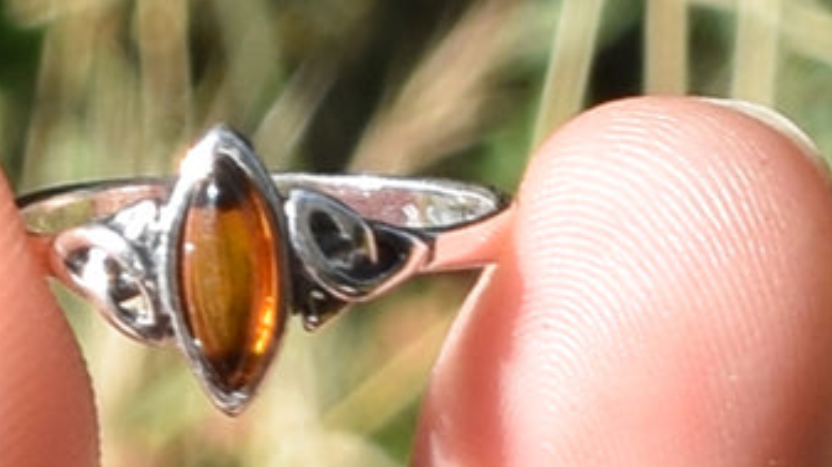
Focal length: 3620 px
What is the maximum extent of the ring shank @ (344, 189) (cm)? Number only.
2.0

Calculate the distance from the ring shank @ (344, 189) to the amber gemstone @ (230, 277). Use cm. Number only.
1.6

